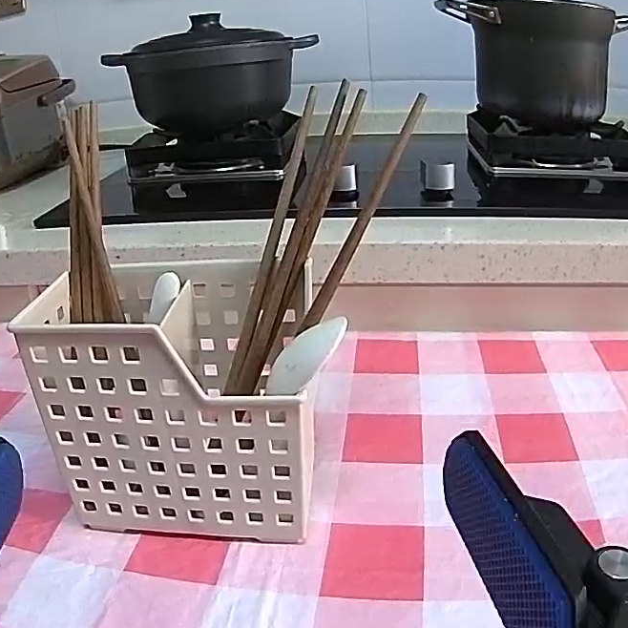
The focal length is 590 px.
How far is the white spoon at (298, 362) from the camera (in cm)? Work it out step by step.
True size ≈ 5.0 cm
Endpoints: (271, 395), (338, 316)
Size in the image = √((338 - 271)² + (395 - 316)²) = 104 px
Distance from the camera = focal length · true size / size in the image = 590 · 5.0 / 104 = 28.4 cm
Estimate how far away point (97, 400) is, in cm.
29.3
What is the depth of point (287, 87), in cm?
76.1
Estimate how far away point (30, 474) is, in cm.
39.8
